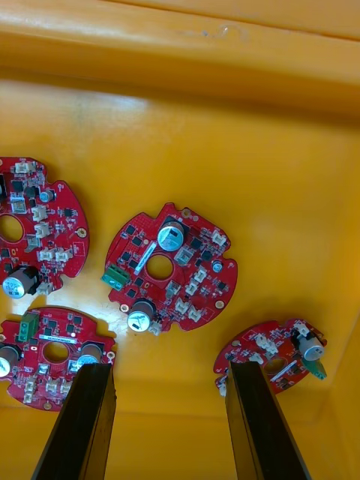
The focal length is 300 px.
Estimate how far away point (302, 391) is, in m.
0.26
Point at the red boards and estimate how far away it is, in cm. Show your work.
Position in the image: (171, 267)
Opposite edges: (110, 291), (227, 249)
Size in pixels = sqrt((227 - 110)^2 + (291 - 249)^2) = 124 px
Physical size ≈ 8.8 cm
Distance = focal length * physical size / size in pixels = 300 * 8.8 / 124 = 21.3 cm
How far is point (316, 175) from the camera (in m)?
0.19
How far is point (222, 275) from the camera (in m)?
0.20
